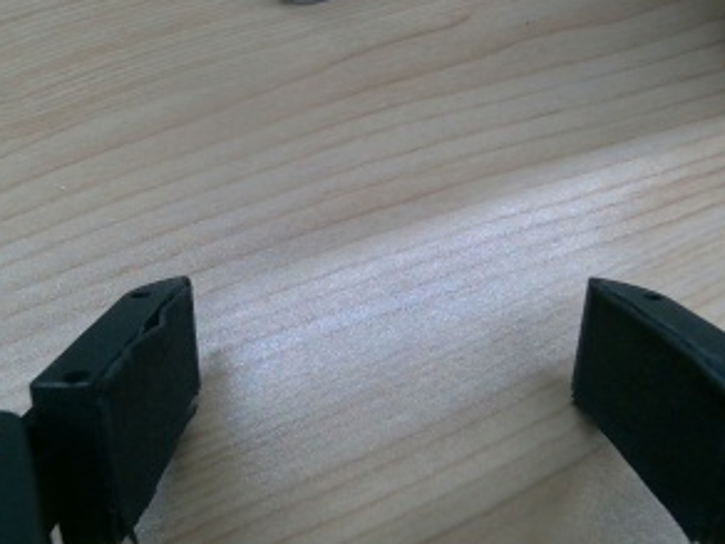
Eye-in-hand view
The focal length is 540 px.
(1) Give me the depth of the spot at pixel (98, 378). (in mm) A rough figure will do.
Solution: 59 mm
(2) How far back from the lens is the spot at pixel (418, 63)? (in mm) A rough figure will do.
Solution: 152 mm
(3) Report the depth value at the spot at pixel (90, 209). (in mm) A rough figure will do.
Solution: 123 mm
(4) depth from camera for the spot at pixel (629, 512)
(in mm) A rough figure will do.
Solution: 96 mm
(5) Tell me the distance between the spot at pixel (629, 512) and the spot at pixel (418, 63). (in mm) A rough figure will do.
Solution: 119 mm
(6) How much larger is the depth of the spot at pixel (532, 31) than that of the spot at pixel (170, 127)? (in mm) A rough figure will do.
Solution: 24 mm
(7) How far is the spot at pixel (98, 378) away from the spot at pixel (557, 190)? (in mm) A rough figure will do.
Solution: 109 mm
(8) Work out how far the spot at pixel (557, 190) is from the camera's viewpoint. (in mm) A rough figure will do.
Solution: 131 mm
